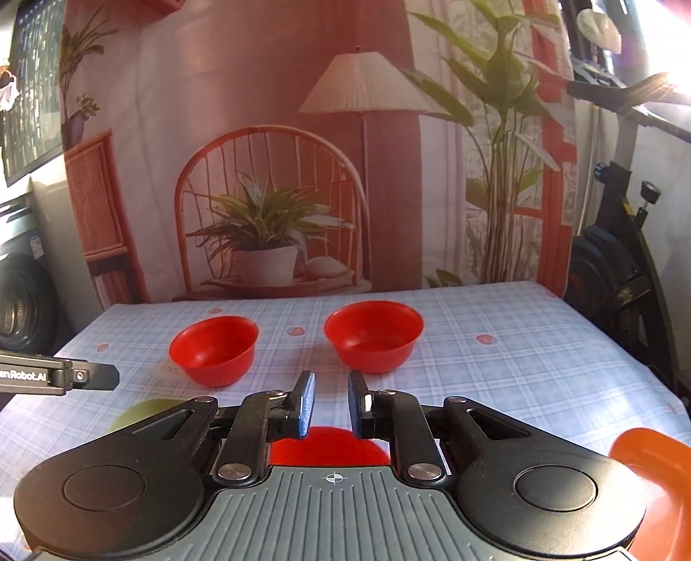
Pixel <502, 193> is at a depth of 0.577 m.
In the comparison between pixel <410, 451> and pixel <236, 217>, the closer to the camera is pixel <410, 451>.
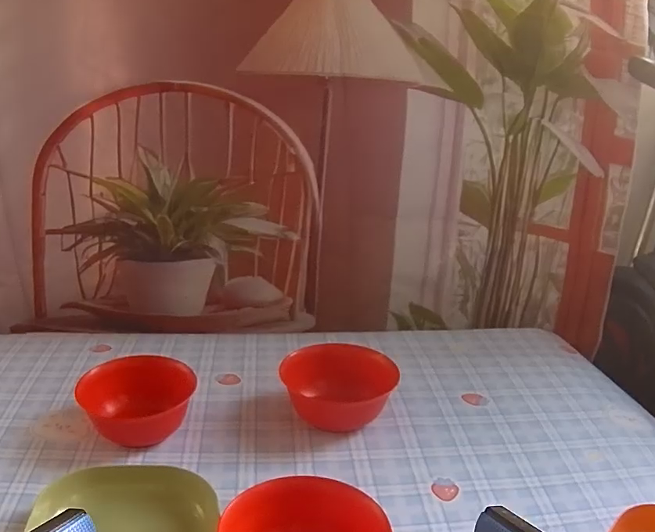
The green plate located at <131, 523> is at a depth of 0.406 m.
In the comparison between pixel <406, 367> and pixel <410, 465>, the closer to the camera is pixel <410, 465>.
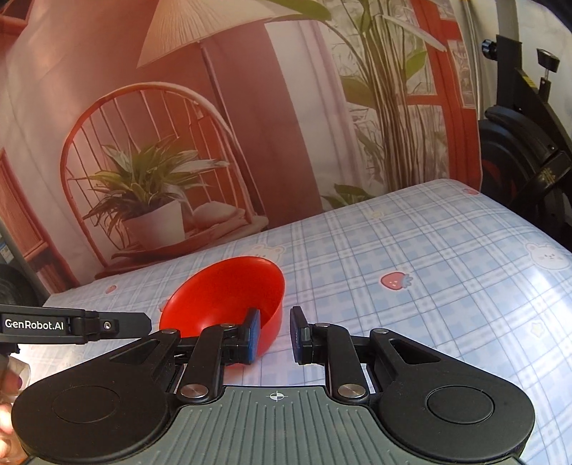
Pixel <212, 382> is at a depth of 0.061 m.
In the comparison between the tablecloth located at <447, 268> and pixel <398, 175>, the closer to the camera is the tablecloth located at <447, 268>.
